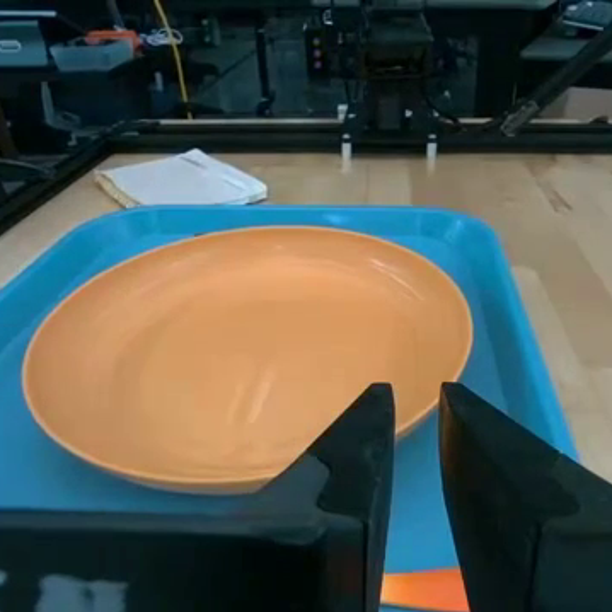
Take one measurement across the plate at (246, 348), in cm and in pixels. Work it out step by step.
Actual size ≈ 24.6 cm
Opposite edges: (41, 427), (451, 279)
Size in pixels = √((451 − 41)² + (427 − 279)²) = 436 px
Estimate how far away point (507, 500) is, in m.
0.065
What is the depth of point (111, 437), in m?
0.280
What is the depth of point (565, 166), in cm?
67.3
